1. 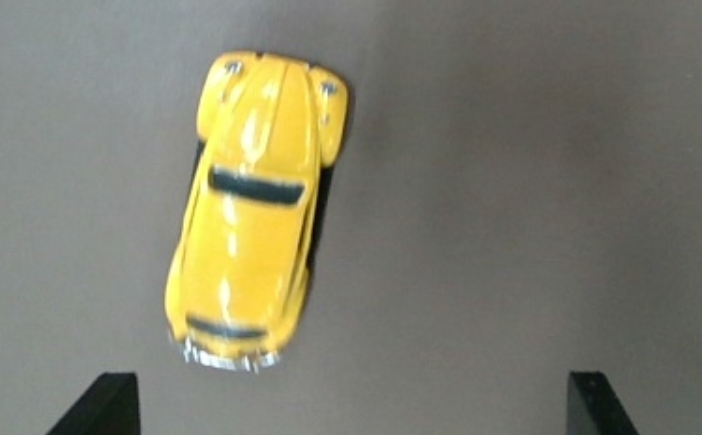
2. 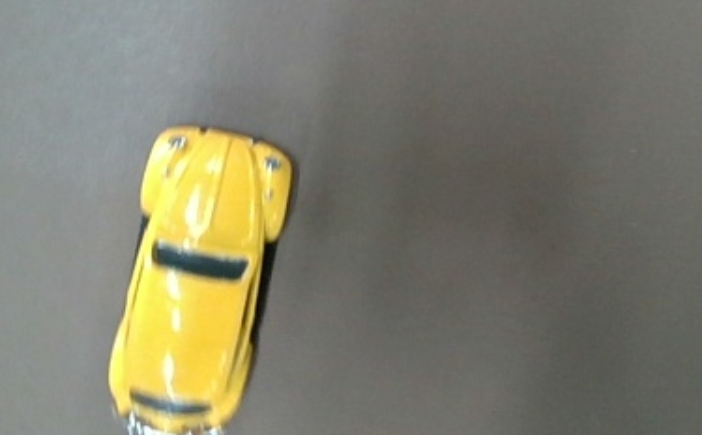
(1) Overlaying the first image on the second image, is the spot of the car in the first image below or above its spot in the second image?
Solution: above
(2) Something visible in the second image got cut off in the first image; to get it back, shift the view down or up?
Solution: up
